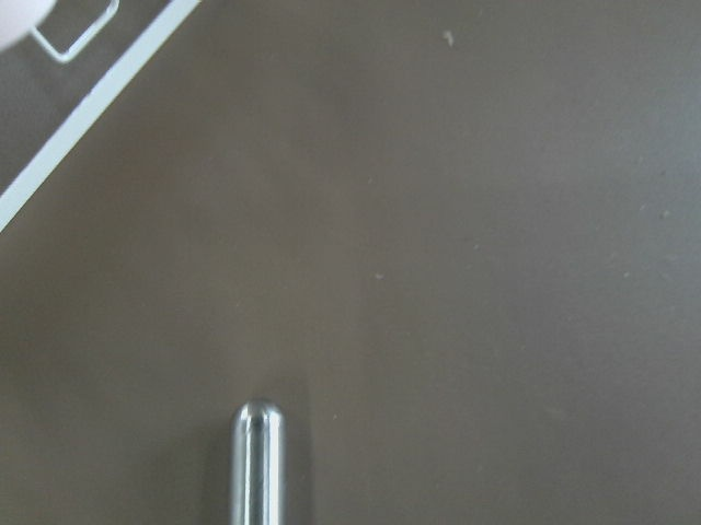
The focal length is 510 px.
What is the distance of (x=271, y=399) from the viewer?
0.221 m

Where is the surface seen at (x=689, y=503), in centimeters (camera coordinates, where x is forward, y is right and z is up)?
(22.2, 14.9, -10.5)

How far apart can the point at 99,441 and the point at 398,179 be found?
6.95 inches

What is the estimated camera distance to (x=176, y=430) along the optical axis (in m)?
0.215

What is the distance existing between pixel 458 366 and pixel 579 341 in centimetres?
5.9

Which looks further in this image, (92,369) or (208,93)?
(208,93)

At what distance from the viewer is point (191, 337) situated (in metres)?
0.225

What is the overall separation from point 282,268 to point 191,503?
106mm

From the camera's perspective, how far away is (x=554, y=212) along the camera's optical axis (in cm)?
25.1

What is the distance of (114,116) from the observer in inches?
9.71

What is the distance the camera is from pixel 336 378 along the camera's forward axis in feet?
0.737

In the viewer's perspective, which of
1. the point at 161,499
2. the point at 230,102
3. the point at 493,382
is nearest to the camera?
the point at 161,499

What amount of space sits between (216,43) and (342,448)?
0.681 feet

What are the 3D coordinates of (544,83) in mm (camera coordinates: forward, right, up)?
(268, 102, 96)

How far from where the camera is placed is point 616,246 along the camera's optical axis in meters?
0.248

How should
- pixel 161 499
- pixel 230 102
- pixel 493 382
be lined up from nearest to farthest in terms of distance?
1. pixel 161 499
2. pixel 493 382
3. pixel 230 102

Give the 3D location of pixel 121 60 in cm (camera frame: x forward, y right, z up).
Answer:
(25.2, -11.4, 10.2)

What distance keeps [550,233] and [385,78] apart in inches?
4.50

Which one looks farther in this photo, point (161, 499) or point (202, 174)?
point (202, 174)

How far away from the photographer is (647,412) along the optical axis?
23.0cm

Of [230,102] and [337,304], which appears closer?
[337,304]

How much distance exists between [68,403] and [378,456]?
0.438 ft

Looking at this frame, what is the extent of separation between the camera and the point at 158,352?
0.729ft
